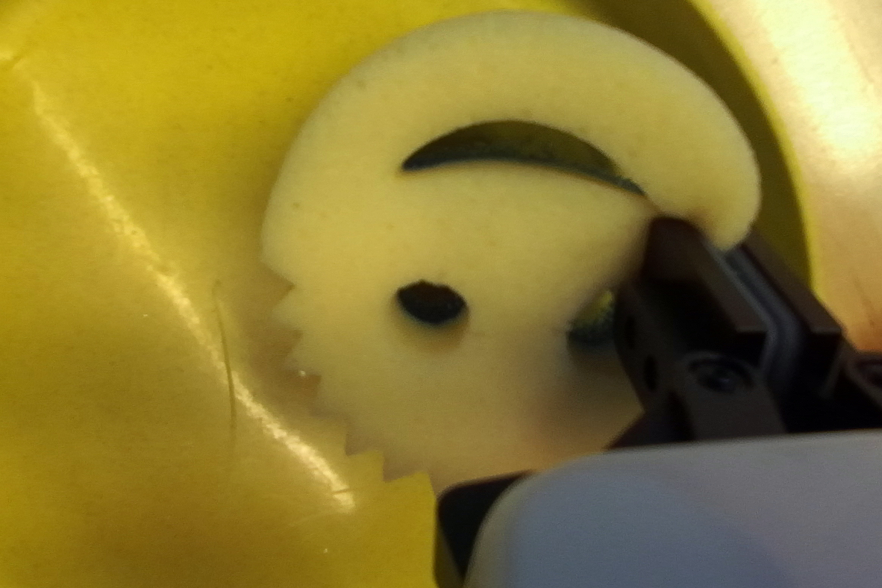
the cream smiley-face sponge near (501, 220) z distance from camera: 14.9 centimeters
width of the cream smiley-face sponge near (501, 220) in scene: 6.7 centimeters
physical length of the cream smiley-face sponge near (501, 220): 10.0 centimeters
